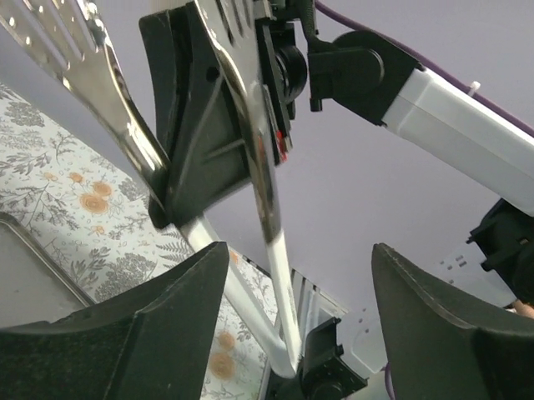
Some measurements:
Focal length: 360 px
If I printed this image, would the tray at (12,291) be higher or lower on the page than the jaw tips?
Lower
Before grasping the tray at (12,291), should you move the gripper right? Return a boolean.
False
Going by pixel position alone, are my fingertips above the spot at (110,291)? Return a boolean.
True
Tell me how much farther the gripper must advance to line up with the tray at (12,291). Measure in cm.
8.7 cm
